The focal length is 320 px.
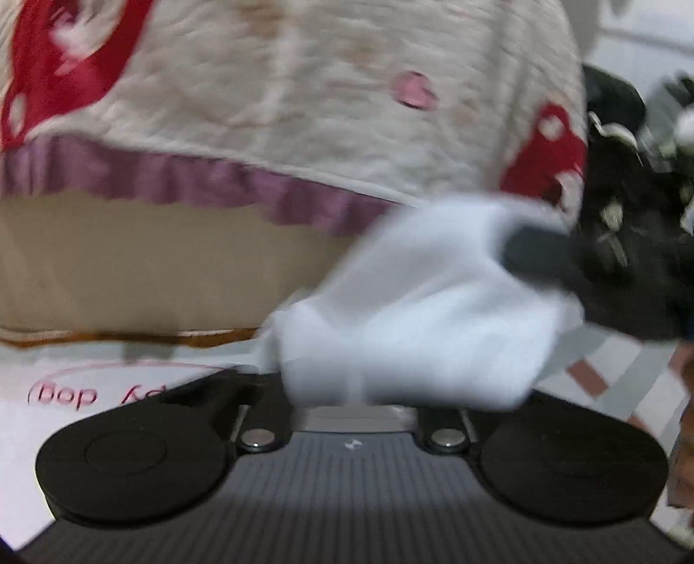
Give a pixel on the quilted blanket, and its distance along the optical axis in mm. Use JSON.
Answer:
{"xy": [304, 100], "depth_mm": 245}

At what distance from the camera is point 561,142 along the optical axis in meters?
0.351

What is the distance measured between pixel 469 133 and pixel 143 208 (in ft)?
1.031

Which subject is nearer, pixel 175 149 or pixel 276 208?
pixel 175 149

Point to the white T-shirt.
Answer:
(417, 313)

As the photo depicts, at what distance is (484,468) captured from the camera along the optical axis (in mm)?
48

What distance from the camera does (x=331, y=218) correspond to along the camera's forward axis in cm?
28.9

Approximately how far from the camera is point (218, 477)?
4.6 cm

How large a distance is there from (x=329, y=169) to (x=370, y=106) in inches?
2.66

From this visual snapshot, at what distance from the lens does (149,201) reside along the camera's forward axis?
23.1cm

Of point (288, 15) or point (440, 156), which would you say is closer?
point (288, 15)

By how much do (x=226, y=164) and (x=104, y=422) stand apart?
0.238 meters

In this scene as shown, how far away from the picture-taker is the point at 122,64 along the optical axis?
0.564ft

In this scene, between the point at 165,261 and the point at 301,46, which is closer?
the point at 301,46

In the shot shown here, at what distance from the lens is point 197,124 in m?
0.225

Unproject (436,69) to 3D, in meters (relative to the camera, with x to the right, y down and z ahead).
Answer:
(0.081, -0.188, 0.257)

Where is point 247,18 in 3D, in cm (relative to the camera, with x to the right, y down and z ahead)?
(-8.4, -20.6, 19.8)

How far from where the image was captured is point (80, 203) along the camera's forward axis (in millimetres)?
214

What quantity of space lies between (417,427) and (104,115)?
0.285 metres
